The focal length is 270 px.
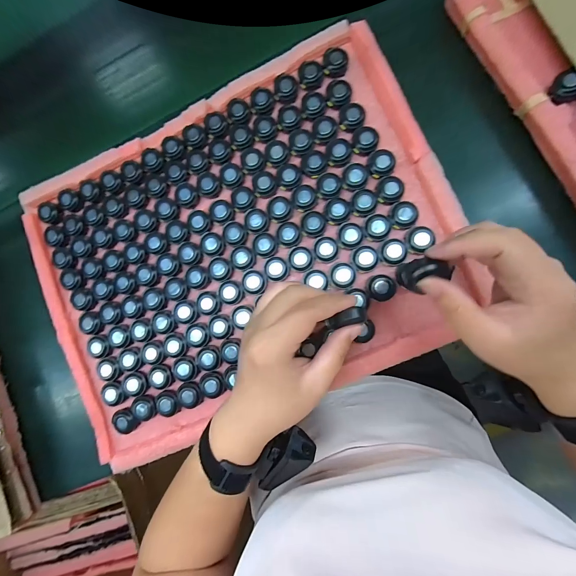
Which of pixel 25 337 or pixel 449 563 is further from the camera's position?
pixel 25 337

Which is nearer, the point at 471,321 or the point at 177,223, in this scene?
the point at 471,321

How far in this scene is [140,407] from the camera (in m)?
0.323

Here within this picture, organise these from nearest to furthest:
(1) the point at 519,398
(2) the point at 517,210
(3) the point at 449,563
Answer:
(3) the point at 449,563 → (1) the point at 519,398 → (2) the point at 517,210

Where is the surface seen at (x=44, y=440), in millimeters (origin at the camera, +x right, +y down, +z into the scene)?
(-343, 215, 380)

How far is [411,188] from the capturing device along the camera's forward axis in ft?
0.995

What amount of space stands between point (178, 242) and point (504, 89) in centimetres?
40.0

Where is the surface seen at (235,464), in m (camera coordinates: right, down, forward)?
(-0.042, 0.141, 0.216)

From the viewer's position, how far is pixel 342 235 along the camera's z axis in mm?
301

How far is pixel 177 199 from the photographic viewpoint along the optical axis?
33.1cm

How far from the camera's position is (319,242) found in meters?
0.304

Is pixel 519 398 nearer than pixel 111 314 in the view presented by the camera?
Yes

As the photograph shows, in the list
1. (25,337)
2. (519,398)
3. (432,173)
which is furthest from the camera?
(25,337)

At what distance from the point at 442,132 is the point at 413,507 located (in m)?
0.399

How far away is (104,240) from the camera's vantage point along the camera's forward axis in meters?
0.342

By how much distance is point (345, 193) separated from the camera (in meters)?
0.311

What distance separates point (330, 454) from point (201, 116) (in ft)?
1.395

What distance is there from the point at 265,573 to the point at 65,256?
1.314 feet

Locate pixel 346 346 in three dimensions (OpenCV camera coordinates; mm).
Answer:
(42, 43, 196)

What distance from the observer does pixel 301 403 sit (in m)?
0.194

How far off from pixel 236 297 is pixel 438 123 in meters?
0.335

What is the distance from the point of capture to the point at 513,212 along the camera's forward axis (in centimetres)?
32.3

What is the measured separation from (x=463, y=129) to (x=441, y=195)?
115 mm
